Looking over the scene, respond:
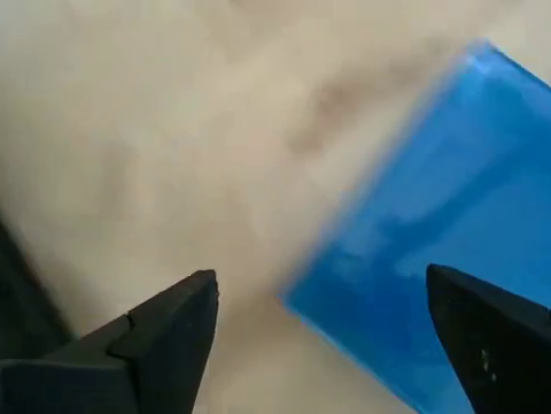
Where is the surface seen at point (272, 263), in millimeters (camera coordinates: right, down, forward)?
(-1, 27, 175)

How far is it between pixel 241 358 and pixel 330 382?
0.138 ft

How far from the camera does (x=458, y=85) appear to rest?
0.182 meters

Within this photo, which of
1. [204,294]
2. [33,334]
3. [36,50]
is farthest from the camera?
[36,50]

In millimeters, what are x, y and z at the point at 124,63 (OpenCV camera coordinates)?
(-76, -72, 190)

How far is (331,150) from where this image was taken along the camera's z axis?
181 millimetres

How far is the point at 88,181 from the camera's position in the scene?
0.183 meters

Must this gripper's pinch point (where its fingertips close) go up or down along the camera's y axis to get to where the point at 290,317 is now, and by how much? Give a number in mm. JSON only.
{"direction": "down", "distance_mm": 31}

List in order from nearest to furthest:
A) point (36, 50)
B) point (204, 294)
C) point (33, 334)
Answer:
point (204, 294), point (33, 334), point (36, 50)

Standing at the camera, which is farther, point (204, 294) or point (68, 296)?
point (68, 296)

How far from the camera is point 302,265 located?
0.175 m

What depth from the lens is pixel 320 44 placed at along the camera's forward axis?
7.39 inches

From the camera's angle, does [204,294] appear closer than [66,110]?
Yes

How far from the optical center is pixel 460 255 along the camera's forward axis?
17.2 cm

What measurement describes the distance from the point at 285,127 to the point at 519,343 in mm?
138

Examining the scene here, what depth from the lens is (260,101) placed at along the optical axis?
0.607 feet

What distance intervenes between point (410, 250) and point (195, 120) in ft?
0.399

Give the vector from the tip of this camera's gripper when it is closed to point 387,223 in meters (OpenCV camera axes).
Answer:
(0.040, -0.012, 0.067)

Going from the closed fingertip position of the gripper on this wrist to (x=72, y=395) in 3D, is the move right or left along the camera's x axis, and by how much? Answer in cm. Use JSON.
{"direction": "left", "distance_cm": 3.8}

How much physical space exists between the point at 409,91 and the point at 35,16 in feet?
0.643

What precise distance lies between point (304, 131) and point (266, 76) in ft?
0.112

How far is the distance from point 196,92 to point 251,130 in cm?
3.4

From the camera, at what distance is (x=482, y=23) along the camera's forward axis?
0.608ft

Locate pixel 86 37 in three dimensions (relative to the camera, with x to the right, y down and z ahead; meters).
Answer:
(-0.097, -0.087, 0.193)

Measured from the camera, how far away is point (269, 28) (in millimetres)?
190

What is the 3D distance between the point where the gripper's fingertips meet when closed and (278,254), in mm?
68
